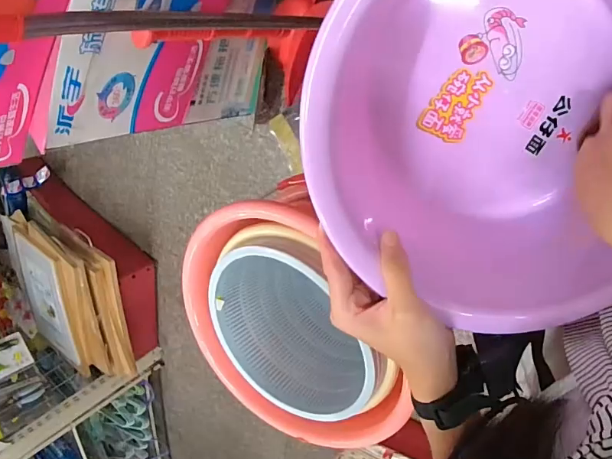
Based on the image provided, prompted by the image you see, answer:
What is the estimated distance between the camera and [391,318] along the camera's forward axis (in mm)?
309

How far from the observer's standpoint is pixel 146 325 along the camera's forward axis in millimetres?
1424

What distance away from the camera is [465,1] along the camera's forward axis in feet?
1.058

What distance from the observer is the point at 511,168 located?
386mm

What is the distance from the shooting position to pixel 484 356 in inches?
13.57

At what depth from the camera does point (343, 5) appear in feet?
0.767

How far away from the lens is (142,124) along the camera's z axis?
740mm

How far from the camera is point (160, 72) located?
2.242ft

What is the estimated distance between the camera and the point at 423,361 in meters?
0.317
